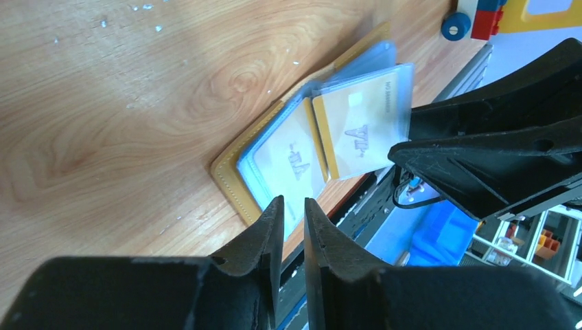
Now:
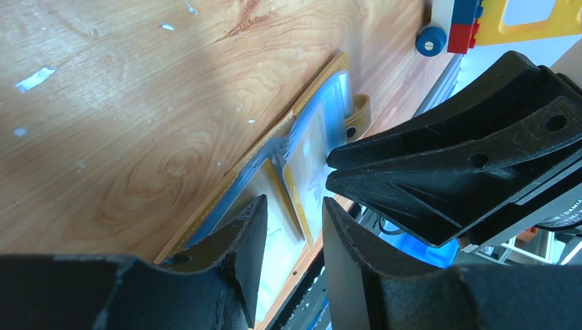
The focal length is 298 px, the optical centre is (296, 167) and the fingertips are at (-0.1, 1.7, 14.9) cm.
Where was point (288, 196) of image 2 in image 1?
[318, 131]
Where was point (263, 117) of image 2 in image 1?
[304, 62]
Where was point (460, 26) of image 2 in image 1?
[485, 12]
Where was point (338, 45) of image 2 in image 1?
[371, 13]
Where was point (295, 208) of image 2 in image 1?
[324, 143]
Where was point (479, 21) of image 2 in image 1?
[503, 9]
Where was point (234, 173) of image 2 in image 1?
[281, 103]
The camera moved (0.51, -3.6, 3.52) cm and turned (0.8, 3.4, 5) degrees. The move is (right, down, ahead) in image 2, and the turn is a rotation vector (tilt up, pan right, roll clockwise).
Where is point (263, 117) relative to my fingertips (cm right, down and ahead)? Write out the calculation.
Same point in image 1: (304, 62)
Lens distortion: small
With the camera's turn undone = (304, 62) rotated by (-0.8, -3.4, -5) degrees = (277, 67)
Disparity in y = 67 - 117 = -50 px
Pixels from centre = 67 - 167 = -100 px
Depth = (focal length * move down - pixels from centre * move ahead) / disparity = (298 * (-3.6) - (-100) * 3.52) / (-50) = (-1072.8 - (-352)) / (-50) = -720.8 / (-50) = 14.4 cm
Right of the camera = (x - centre x) * depth / focal length = (263 - 296) * 14.4 / 298 = -1.6 cm
Down from the camera = (y - centre y) * depth / focal length = (117 - 167) * 14.4 / 298 = -2.4 cm
From the fingertips = (right, down, depth) - fingertips = (-1.6, -2.4, 14.4) - (-0.1, 1.7, 14.9) = (-1.5, -4.1, -0.5) cm
Between the fingers? no
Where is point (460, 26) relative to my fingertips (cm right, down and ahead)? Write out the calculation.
Same point in image 1: (485, 12)
Lens distortion: small
With the camera's turn undone = (485, 12) rotated by (-0.8, -3.4, -5) degrees = (447, 8)
Disparity in y = 8 - 26 = -18 px
Pixels from centre = 8 - 167 = -159 px
Depth = (focal length * move down - pixels from centre * move ahead) / disparity = (298 * (-3.6) - (-159) * 3.52) / (-18) = (-1072.8 - (-559.68)) / (-18) = -513.12 / (-18) = 28.5 cm
Right of the camera: about 15.9 cm
Down from the camera: about -13.7 cm
From the fingertips = (right, down, depth) - fingertips = (15.9, -13.7, 28.5) - (-0.1, 1.7, 14.9) = (16.0, -15.4, 13.6) cm
Between the fingers? no
